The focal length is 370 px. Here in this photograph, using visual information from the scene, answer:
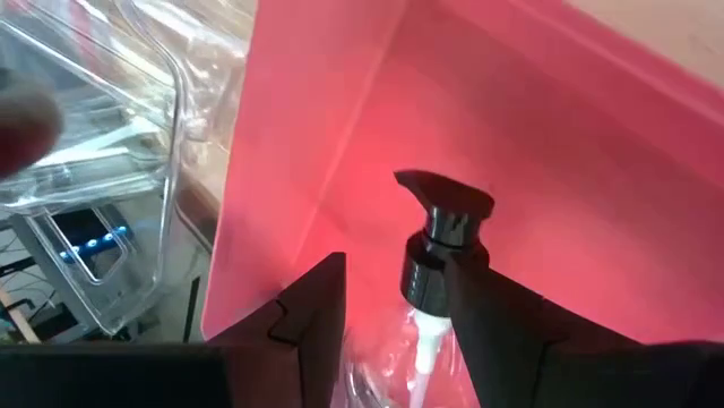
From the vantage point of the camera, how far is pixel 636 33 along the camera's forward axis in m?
0.110

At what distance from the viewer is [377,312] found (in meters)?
0.222

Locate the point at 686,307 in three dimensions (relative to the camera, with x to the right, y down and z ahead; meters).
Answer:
(0.113, 0.035, 0.127)

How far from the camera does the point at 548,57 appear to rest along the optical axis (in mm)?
125

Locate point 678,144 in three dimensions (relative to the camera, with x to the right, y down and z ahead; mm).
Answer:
(98, -20, 113)

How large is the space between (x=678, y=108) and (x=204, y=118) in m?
0.258

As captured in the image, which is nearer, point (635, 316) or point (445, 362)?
point (635, 316)

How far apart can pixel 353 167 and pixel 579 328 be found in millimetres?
146

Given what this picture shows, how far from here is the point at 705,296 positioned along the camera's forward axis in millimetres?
123

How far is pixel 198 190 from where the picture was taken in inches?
11.66

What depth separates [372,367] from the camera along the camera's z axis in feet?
0.789

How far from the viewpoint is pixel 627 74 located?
0.114 meters

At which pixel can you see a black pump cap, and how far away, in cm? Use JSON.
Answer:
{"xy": [445, 215], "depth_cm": 11.1}

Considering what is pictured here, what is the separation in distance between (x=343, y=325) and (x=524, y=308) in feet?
0.157

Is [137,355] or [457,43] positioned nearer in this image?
[137,355]

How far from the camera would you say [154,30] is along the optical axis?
0.253m

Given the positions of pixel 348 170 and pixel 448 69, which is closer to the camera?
pixel 448 69

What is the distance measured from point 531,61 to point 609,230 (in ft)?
0.221
